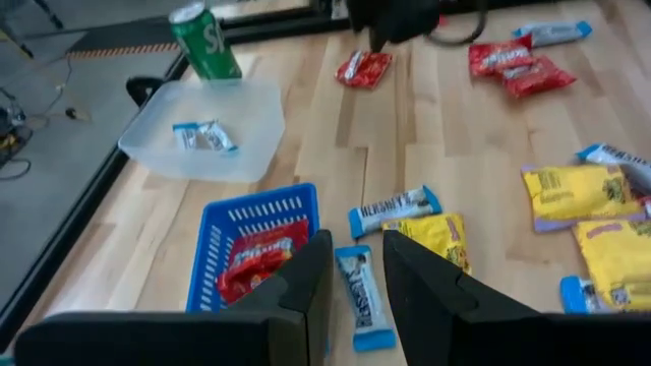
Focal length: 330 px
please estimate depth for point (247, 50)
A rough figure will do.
0.61 m.
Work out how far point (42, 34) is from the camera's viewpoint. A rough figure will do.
3.57 m.
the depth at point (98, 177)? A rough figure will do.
0.45 m.
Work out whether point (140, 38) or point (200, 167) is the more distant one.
Point (140, 38).
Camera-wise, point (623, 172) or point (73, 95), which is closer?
Point (623, 172).
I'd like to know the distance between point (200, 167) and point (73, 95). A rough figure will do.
2.98 m.
